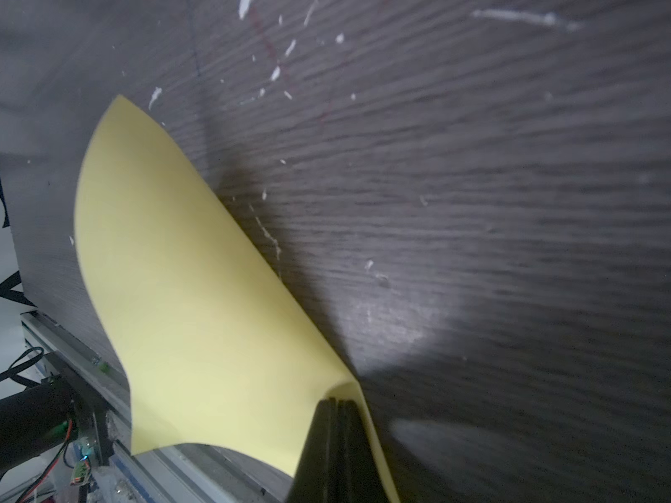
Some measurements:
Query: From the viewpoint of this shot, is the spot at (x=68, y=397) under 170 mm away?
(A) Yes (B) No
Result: (B) No
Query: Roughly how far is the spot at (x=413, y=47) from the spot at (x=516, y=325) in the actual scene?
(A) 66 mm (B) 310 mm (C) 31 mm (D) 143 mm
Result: (A) 66 mm
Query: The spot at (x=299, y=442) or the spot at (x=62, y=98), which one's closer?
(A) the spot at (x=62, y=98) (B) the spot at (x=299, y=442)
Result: (B) the spot at (x=299, y=442)
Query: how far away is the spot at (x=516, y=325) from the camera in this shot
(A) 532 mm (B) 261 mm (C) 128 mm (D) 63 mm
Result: (D) 63 mm
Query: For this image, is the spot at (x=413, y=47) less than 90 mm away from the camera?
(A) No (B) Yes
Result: (B) Yes
